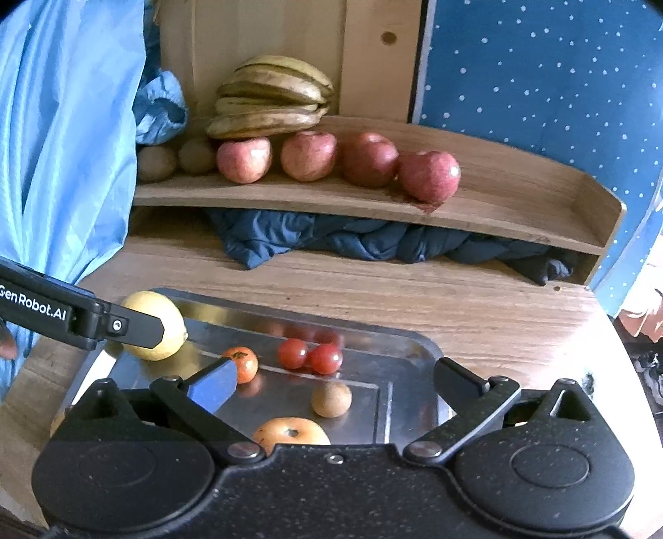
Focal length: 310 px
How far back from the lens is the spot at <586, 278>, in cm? 34.3 centimetres.
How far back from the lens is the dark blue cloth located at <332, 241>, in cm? 35.1 centimetres.
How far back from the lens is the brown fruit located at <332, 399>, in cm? 20.4 centimetres.
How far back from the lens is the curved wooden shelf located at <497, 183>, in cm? 37.5 centimetres.
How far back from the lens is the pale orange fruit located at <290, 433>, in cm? 16.5 centimetres.
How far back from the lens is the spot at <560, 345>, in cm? 27.0 centimetres.
